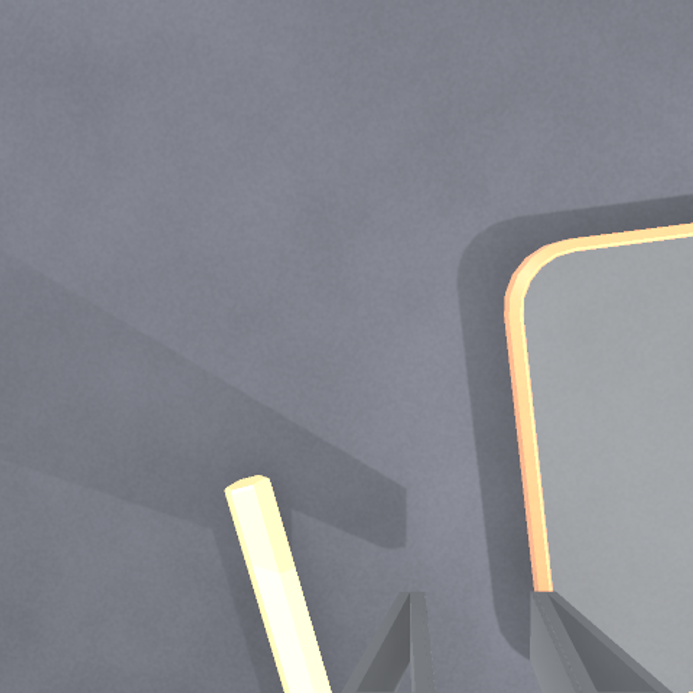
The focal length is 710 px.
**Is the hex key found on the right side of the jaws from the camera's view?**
nope

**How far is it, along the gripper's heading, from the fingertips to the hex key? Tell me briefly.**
Around 1.2 cm forward.

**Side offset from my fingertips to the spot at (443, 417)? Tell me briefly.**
Just about 0.4 cm left.

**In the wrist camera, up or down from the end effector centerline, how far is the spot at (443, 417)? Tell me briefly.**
About 2.7 cm up.

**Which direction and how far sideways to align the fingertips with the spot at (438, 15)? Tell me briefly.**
Probably 0.5 cm left.

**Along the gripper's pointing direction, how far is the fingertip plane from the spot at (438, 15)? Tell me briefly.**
1.7 cm in the pointing direction.

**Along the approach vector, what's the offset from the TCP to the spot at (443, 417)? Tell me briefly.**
Still 1.8 cm.

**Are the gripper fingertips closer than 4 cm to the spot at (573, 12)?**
nope

